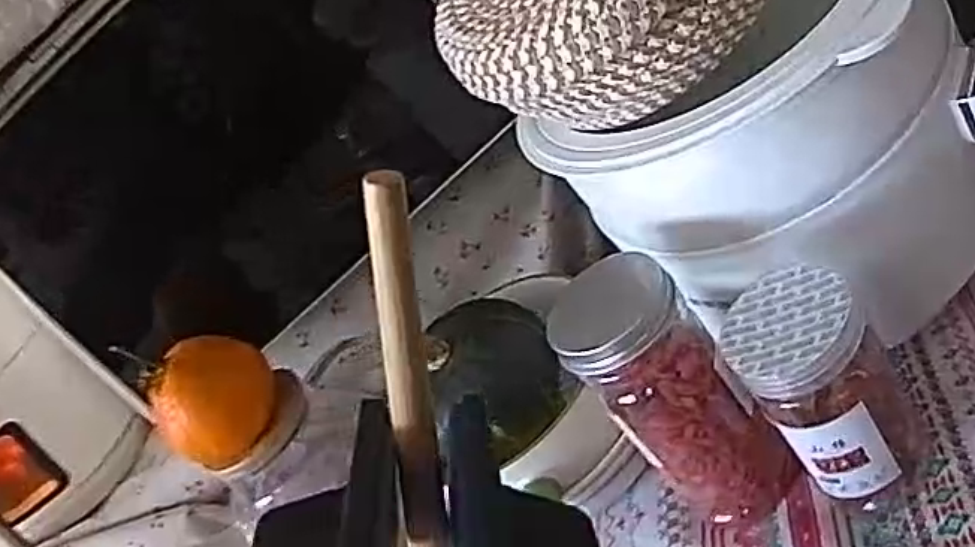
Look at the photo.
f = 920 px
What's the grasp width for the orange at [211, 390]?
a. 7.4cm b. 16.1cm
a
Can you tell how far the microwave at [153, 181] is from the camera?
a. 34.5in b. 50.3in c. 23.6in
c
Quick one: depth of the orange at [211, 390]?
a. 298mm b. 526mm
b
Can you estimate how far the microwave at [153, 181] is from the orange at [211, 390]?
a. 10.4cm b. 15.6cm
b
